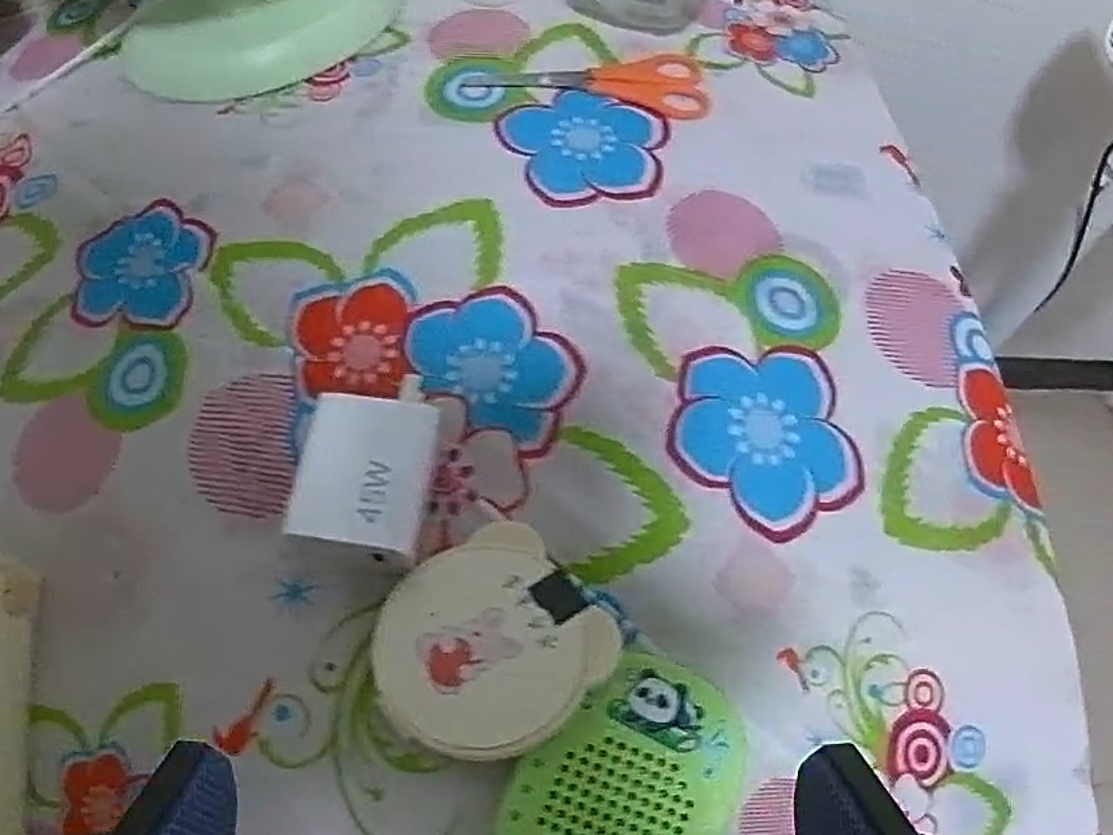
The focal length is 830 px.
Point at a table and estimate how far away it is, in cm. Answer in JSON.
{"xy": [787, 263], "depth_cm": 34.3}
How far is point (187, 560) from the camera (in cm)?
29.5
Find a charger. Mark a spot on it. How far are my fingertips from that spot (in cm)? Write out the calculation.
Where the fingertips would meet: pixel (519, 763), depth ≈ 12.9 cm
Charger: pixel (365, 477), depth ≈ 27.8 cm
Forward = object depth - fingertip depth = 27.8 - 12.9 = 14.9 cm
Right of the fingertips ≈ -5.1 cm
Down from the fingertips ≈ -5.6 cm
Straight-line distance = √(forward² + right² + down²) = √(14.9² + (-5.1)² + (-5.6)²) = 16.7 cm
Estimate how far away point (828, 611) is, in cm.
28.8
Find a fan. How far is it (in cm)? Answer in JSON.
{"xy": [264, 15], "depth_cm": 38.3}
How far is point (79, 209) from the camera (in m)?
0.360
